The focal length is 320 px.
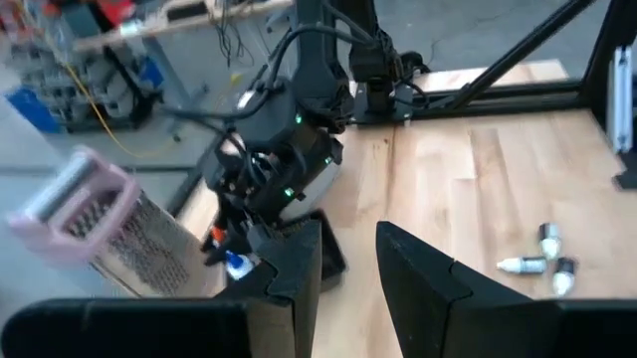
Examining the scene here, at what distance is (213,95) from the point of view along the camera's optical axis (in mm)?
2922

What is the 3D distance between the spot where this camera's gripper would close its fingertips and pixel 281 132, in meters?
0.225

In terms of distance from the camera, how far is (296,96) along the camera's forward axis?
0.330m

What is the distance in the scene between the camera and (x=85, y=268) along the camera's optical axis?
0.340m

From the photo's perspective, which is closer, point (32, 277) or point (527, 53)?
point (527, 53)

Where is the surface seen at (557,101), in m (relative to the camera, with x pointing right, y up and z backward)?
(0.427, 0.144, -0.575)

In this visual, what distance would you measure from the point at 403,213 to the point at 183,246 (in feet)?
1.079

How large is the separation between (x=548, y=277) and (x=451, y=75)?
1.649 feet

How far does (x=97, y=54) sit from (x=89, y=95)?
337 millimetres

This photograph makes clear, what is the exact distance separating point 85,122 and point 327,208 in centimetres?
314.4

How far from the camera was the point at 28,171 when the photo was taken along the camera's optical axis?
268.8cm

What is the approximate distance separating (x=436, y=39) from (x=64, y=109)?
3307 mm

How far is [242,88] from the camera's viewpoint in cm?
291.5

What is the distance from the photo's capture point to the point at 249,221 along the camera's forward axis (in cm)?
36.9

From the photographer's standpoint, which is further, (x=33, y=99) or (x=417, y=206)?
(x=33, y=99)

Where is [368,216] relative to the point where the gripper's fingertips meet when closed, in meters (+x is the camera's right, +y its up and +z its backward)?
(0.065, -0.035, -0.402)

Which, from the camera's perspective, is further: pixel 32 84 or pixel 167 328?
pixel 32 84

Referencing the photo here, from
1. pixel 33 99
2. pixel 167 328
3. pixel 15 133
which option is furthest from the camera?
pixel 15 133

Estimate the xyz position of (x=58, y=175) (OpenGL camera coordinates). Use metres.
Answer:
(-0.283, 0.007, -0.343)

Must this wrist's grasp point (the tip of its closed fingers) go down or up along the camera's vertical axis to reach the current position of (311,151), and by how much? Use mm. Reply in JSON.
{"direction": "up", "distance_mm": 53}

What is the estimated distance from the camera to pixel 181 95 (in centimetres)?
282.8

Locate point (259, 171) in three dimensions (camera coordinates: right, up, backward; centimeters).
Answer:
(-6.9, 1.2, -36.0)

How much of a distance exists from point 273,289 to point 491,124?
63.6cm

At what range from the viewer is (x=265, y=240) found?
326 millimetres

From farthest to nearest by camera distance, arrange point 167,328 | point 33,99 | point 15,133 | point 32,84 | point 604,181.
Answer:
point 15,133 → point 33,99 → point 32,84 → point 604,181 → point 167,328

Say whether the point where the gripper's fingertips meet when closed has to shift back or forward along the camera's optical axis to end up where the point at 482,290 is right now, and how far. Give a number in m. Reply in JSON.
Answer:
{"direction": "back", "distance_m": 0.049}

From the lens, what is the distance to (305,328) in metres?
0.074
